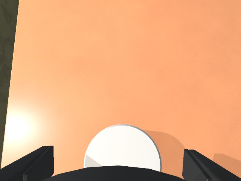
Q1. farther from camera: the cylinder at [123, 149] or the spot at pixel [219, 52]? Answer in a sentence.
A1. Of the cylinder at [123, 149] and the spot at pixel [219, 52], the more distant from the viewpoint is the spot at pixel [219, 52].

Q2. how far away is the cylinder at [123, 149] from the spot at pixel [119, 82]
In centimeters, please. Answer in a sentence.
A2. Measured in 3D, the distance from the spot at pixel [119, 82] to the cylinder at [123, 149] is 6.9 centimeters.

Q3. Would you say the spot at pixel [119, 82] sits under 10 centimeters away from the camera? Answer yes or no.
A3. no

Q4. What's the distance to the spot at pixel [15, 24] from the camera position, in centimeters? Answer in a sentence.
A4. Seen from the camera, the spot at pixel [15, 24] lies at a depth of 75.1 centimeters.

